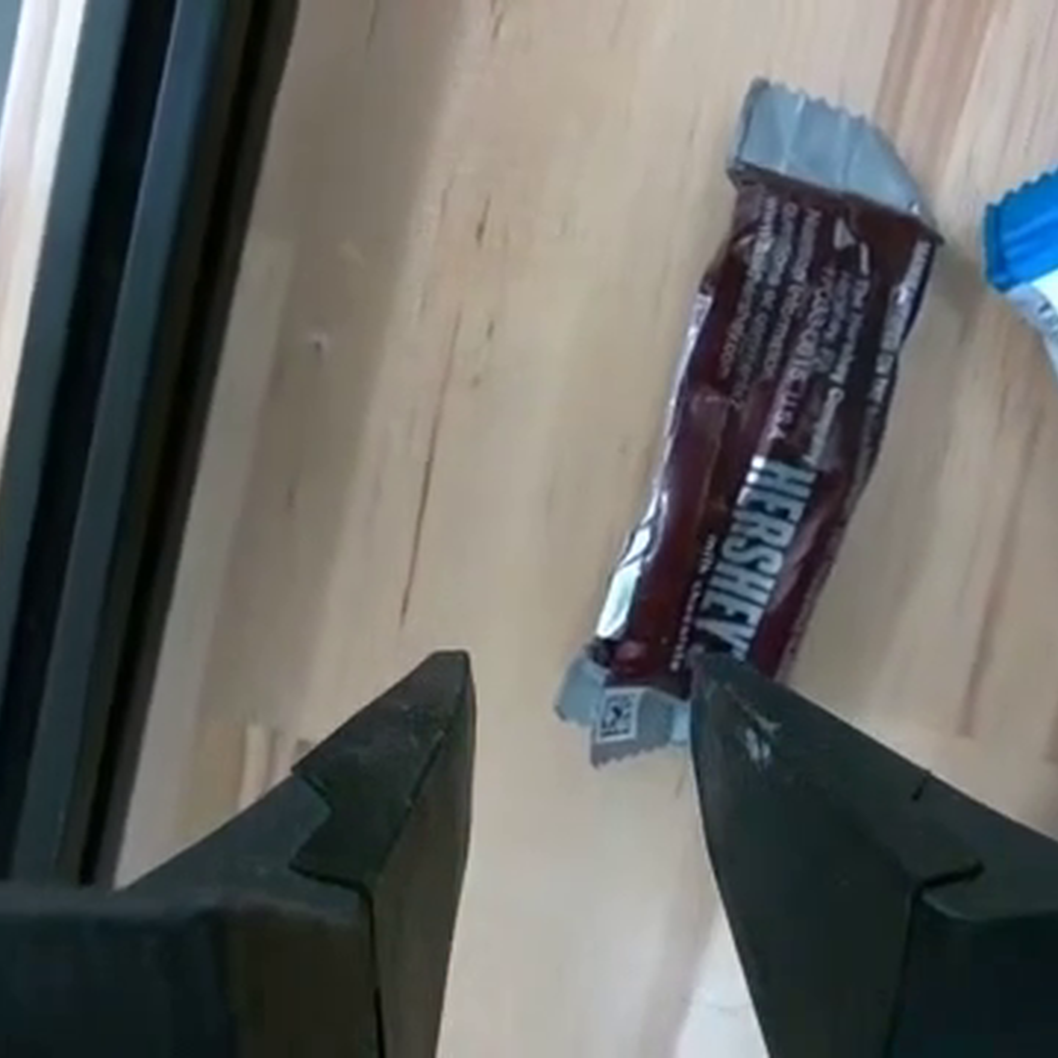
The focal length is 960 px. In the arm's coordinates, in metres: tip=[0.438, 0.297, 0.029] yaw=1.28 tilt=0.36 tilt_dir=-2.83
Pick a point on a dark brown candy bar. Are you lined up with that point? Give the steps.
Dark brown candy bar: pixel (809, 295)
Going straight down, the gripper lands at: (611, 671)
Gap right in the image ≈ 0.025 m
Gap up in the image ≈ 0.048 m
Image right, in the arm's axes = (cos(yaw), sin(yaw)) = (cos(1.28), sin(1.28)) = (0.287, 0.958)
Image up, in the arm's axes = (-sin(yaw), cos(yaw)) = (-0.958, 0.287)
Move = gap right × image right + gap up × image up = 0.025 × (0.287, 0.958) + 0.048 × (-0.958, 0.287) = (-0.039, 0.038) m
Target = tip + move = (0.438, 0.297) + (-0.039, 0.038) = (0.399, 0.335) m
Length of the move = √((-0.039)² + 0.038²) = 0.054 m
Lined up (within 0.02 m)? 0.054 ≥ 0.02, so no
